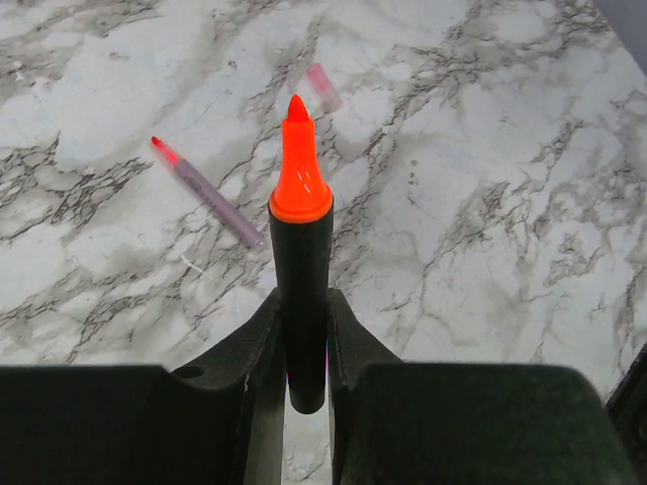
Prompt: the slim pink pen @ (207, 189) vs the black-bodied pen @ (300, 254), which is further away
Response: the slim pink pen

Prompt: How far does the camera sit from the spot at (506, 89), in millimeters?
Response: 401 mm

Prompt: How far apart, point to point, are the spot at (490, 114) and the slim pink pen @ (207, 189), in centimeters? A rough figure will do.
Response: 28 cm

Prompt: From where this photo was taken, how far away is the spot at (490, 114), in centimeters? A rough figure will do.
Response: 39 cm

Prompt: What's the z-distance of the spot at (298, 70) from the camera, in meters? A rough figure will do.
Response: 0.32 m

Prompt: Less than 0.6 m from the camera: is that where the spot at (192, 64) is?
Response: yes

